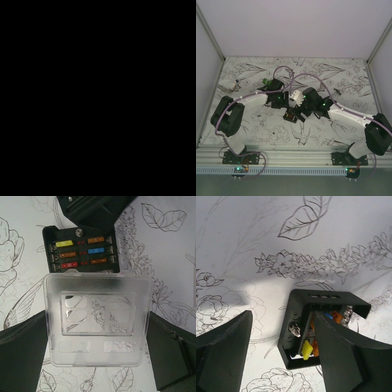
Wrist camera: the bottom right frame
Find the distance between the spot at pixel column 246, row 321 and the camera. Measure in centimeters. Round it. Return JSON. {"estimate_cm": 13}
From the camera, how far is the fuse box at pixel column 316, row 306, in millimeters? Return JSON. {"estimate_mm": 156}
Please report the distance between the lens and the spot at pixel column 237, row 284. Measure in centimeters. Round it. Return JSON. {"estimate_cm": 14}
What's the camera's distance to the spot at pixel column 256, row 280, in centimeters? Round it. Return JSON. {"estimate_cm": 15}
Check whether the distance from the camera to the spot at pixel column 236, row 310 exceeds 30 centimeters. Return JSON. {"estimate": false}
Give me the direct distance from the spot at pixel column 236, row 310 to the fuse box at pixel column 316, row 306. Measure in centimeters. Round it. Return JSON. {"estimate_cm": 8}
